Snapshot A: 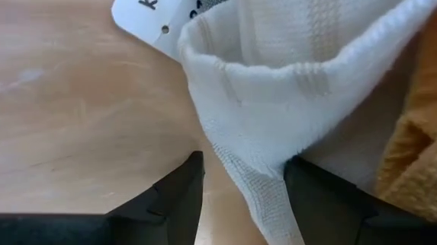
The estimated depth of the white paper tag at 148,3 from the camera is 9.3 centimeters.
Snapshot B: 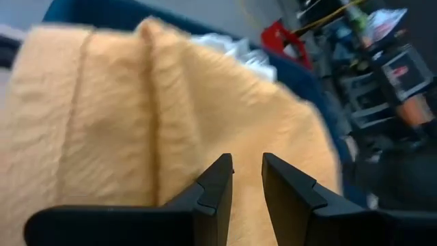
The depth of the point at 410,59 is 184.4 centimeters.
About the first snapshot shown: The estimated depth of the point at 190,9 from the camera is 9.8 centimeters.
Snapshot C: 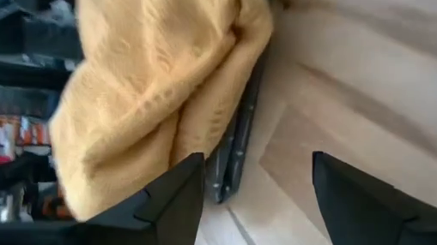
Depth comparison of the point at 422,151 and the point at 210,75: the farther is the point at 210,75.
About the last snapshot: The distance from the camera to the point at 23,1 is 23.0 centimeters.
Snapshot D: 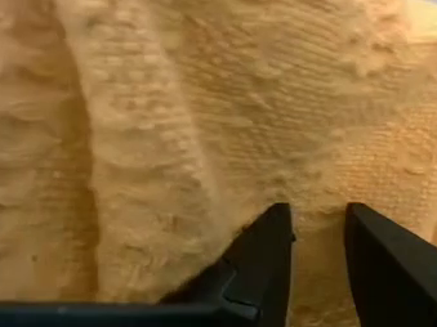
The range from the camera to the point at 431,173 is 11.5 centimeters.
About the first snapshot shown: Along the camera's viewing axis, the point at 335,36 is 7.6 centimeters out.
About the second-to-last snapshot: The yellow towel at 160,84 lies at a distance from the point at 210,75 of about 3.0 centimeters.
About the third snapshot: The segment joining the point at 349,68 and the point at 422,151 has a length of 5.0 centimeters.
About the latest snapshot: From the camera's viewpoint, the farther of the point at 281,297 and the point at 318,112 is the point at 318,112.
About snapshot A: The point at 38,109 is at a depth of 8.8 centimeters.
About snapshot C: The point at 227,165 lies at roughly 19.1 centimeters from the camera.
